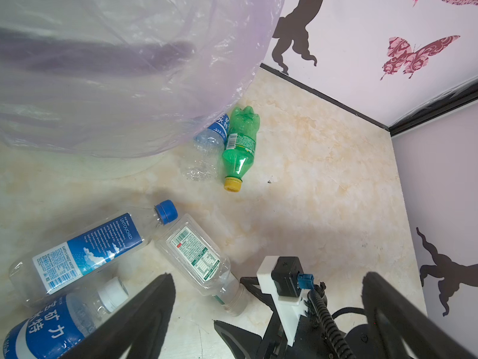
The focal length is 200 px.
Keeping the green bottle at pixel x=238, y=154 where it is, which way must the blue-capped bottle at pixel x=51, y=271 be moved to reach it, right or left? right
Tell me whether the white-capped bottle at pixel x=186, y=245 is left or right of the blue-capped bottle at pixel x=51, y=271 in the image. right
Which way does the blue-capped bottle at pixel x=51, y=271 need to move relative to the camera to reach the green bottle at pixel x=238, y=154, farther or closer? farther
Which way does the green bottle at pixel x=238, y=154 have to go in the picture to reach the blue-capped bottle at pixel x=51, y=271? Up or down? down
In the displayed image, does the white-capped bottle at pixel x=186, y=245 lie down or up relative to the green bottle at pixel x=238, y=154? down
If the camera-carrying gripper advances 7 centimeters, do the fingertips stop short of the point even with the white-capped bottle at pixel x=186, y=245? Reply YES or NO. YES
